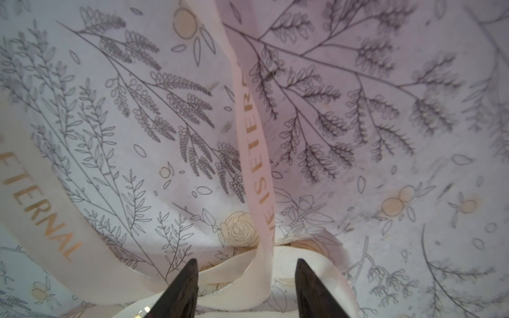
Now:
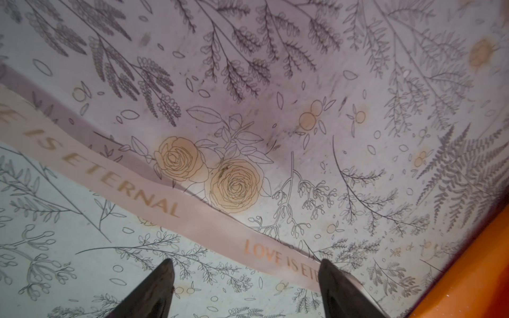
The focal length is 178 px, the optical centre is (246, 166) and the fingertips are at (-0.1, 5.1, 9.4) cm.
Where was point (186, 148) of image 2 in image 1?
[251, 223]
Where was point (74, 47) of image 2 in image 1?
[166, 135]
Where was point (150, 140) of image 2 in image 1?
[219, 213]
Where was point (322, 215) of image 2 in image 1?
[394, 304]
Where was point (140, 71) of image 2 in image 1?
[218, 154]
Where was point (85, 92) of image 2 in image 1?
[169, 170]
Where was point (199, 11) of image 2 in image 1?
[284, 99]
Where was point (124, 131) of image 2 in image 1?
[197, 204]
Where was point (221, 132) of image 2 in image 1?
[289, 211]
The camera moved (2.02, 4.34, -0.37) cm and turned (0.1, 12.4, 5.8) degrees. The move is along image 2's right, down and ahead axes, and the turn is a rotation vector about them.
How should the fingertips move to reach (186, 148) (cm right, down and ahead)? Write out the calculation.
In image 1: (251, 223)
Lens distortion: small
With the camera's turn undone = (251, 223) rotated by (-0.1, -12.4, -5.8) degrees = (218, 225)
Disparity in y = 225 - 148 = 77 px
Pixels from centre = 225 - 166 = 59 px
Depth = (focal length · move down - pixels from centre · move ahead) / disparity = (178 · 4.34 - 59 · (-0.37)) / 77 = (772.52 - (-21.83)) / 77 = 794.35 / 77 = 10.3 cm
Right of the camera = (x - centre x) · depth / focal length = (186 - 246) · 10.3 / 178 = -3.5 cm
Down from the camera = (y - centre y) · depth / focal length = (148 - 166) · 10.3 / 178 = -1.0 cm
From the fingertips = (right, down, depth) - fingertips = (-3.5, -1.0, 10.3) - (-0.1, 5.1, 9.4) = (-3.4, -6.1, 0.9) cm
Is that point where the fingertips would close? no
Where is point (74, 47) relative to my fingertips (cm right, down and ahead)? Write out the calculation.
In image 1: (166, 135)
Lens distortion: small
With the camera's turn undone = (166, 135) rotated by (-0.1, -12.4, -5.8) degrees = (111, 143)
Disparity in y = 143 - 47 = 96 px
Pixels from centre = 143 - 166 = -23 px
Depth = (focal length · move down - pixels from centre · move ahead) / disparity = (178 · 4.34 - (-23) · (-0.37)) / 96 = (772.52 - 8.51) / 96 = 764.01 / 96 = 8.0 cm
Right of the camera ≈ -7.7 cm
Down from the camera ≈ -5.0 cm
From the fingertips = (right, down, depth) - fingertips = (-7.7, -5.0, 8.0) - (-0.1, 5.1, 9.4) = (-7.6, -10.1, -1.4) cm
Is that point where the fingertips would close? no
